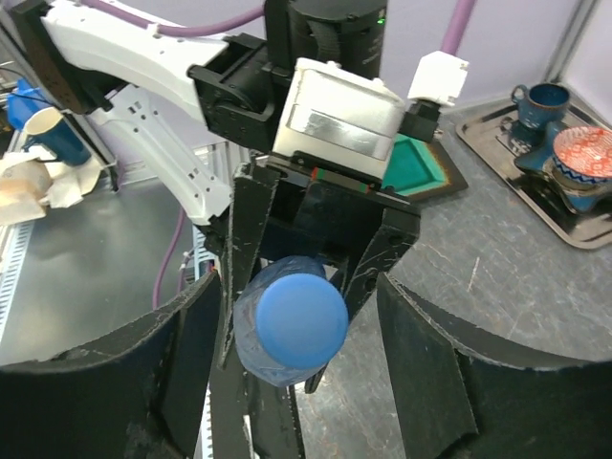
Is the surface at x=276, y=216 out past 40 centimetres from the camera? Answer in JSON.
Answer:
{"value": false}
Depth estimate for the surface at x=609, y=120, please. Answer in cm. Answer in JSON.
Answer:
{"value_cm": 74.9}
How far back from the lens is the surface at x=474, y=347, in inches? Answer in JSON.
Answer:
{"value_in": 3.0}
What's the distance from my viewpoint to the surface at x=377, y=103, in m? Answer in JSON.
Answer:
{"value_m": 0.142}
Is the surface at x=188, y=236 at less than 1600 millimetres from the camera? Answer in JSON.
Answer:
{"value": true}
